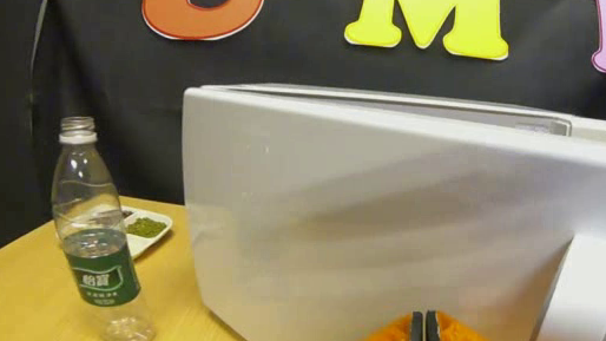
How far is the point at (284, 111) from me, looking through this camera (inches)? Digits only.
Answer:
7.9
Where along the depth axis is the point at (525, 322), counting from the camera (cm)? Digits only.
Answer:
12.4
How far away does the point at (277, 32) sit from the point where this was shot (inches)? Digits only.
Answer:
27.5
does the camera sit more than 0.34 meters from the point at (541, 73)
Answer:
Yes
